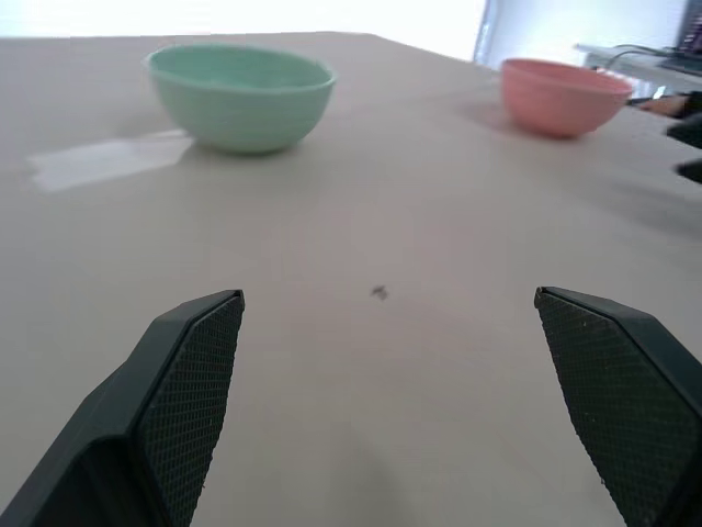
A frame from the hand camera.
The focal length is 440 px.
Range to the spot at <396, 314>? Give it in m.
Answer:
~0.203m
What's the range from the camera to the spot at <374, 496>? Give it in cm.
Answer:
~12.9cm
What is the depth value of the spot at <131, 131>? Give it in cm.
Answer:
~34.4cm
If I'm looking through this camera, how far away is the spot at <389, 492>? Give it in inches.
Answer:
~5.2in
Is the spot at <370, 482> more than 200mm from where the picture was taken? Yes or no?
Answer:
no
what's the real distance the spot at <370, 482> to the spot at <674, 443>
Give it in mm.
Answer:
~92mm
